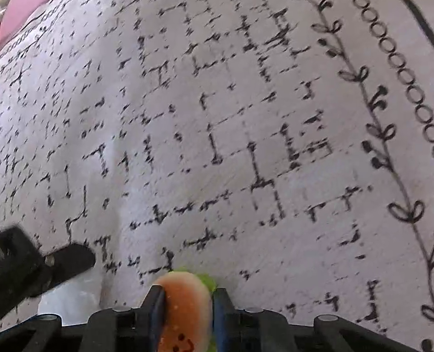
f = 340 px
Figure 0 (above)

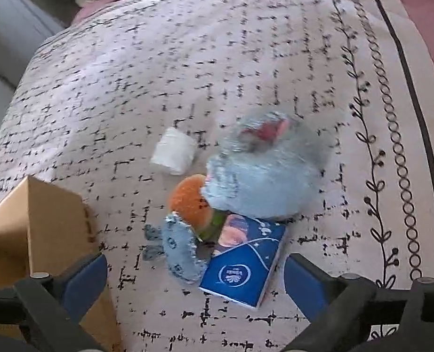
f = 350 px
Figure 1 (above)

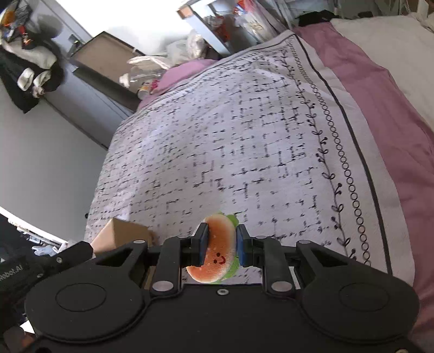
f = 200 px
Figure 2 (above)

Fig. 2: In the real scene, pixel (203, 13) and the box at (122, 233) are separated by 39.1 inches, point to point.
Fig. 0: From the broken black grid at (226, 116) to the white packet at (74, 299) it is 5.2 inches.
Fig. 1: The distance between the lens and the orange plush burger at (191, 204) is 11.6 inches.
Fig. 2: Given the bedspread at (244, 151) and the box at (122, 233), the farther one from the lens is the bedspread.
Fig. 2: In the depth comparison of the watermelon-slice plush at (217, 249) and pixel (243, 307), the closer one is pixel (243, 307).
